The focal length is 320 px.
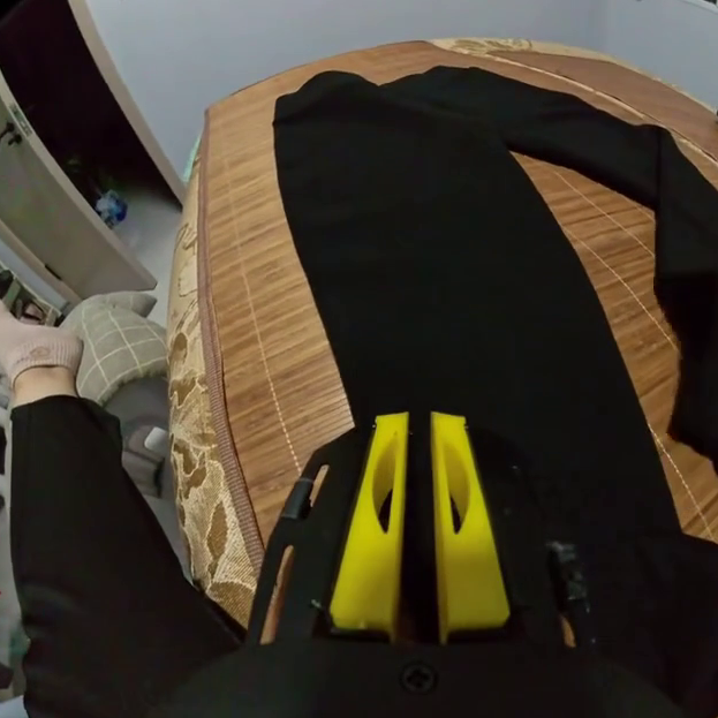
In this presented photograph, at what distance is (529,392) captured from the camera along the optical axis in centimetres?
19.3

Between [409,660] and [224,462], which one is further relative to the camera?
[224,462]

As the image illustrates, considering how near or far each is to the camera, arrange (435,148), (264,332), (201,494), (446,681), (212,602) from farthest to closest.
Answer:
(435,148) > (264,332) > (201,494) > (212,602) > (446,681)

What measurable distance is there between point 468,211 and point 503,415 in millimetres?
204

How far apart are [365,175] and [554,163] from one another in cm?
23.4

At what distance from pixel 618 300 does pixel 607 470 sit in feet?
0.48

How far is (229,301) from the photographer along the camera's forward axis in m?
0.30

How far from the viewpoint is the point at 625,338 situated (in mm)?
193

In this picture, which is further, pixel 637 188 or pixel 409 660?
pixel 637 188

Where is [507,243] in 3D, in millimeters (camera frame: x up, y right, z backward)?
(106, 125, -261)

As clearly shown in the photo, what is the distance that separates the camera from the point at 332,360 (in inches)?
9.36

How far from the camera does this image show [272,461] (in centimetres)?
20.2

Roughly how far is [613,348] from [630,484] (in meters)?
0.10

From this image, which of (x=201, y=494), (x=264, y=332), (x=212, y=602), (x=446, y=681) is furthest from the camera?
(x=264, y=332)

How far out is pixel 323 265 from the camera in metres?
0.29

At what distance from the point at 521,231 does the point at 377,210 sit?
0.14 m

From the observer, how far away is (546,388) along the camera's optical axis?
7.52 inches

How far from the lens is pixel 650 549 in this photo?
11.9 cm

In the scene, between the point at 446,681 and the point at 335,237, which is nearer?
the point at 446,681

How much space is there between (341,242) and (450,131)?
249 mm

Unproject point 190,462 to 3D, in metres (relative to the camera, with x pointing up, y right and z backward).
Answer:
(-0.074, -0.134, -0.231)

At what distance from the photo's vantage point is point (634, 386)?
6.82 inches

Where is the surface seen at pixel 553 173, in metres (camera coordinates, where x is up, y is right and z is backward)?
(0.237, 0.218, -0.318)
